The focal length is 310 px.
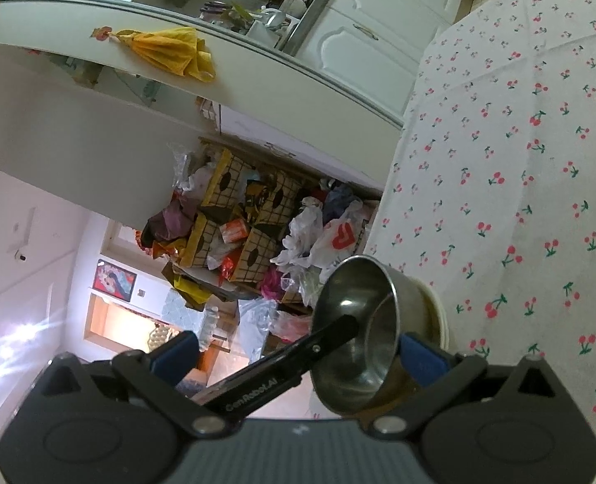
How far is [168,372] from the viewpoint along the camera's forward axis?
0.323ft

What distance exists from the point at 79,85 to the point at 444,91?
1.658m

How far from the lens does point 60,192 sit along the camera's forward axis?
127.2cm

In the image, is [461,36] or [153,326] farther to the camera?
[153,326]

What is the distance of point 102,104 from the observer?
47.67 inches

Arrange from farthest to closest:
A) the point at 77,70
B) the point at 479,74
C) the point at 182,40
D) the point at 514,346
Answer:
the point at 77,70, the point at 182,40, the point at 479,74, the point at 514,346

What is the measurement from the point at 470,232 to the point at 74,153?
1.700 m

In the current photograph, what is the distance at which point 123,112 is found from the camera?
1252 mm

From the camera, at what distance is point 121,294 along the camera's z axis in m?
3.114

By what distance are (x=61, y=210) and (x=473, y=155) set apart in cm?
328.4

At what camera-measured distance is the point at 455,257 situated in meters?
0.209

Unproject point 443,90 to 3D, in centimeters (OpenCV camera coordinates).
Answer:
(16.7, -18.0, 30.2)

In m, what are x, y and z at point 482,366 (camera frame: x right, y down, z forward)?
(0.054, 0.036, 0.074)

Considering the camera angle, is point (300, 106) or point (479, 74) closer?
point (479, 74)

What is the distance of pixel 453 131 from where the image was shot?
0.262 m

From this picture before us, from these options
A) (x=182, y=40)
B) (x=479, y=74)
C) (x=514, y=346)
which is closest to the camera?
(x=514, y=346)

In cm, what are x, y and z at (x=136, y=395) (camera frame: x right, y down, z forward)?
(-4.3, 3.9, 6.6)

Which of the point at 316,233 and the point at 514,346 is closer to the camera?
the point at 514,346

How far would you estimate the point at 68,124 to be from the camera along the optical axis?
1.188m

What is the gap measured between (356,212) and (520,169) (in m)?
0.958

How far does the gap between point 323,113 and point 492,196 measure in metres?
0.726

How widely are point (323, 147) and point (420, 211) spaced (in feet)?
2.088

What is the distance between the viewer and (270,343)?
1341mm
